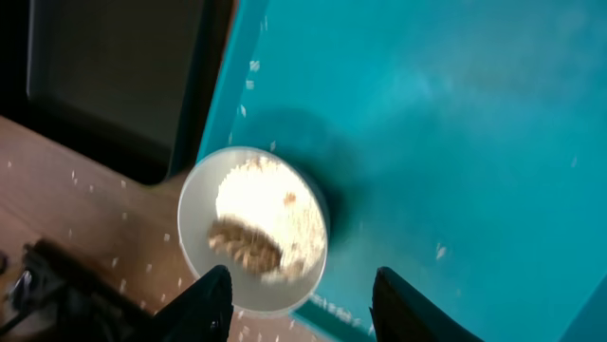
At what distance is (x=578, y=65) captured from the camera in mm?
172

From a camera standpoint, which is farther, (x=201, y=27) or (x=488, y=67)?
(x=201, y=27)

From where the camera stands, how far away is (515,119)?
18.6 centimetres

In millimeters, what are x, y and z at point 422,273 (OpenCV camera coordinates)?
(87, 74, 219)

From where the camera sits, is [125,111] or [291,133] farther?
[125,111]

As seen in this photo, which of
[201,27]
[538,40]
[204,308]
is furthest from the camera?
[201,27]

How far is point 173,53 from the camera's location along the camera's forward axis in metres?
0.27

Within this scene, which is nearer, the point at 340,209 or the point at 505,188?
the point at 505,188

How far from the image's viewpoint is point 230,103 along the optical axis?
0.824 ft

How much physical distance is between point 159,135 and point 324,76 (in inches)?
6.55

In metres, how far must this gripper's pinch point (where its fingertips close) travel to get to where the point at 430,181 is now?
0.15

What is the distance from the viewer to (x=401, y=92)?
207mm

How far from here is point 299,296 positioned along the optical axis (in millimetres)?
210

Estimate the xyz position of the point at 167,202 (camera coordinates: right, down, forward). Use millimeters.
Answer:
(-130, 32, 300)

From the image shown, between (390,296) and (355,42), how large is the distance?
18.2cm

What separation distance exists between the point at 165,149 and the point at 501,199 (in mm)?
274

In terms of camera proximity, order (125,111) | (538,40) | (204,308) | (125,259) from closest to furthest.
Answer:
(204,308) < (538,40) < (125,111) < (125,259)

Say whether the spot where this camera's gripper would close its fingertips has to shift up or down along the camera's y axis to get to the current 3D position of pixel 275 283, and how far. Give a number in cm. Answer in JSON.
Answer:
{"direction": "down", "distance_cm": 5.4}

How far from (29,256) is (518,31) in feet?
1.71

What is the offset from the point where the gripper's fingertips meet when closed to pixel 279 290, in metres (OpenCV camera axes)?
(-0.016, 0.057, 0.139)

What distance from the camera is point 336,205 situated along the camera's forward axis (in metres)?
0.23

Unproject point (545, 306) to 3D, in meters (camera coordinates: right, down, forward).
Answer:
(0.156, 0.087, 0.194)

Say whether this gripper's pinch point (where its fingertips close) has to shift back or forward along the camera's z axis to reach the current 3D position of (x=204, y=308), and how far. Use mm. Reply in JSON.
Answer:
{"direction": "back", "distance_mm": 23}

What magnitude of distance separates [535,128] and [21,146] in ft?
1.71

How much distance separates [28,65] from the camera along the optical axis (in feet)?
1.13

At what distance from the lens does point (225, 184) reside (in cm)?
25.1

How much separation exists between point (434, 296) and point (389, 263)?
0.125 ft
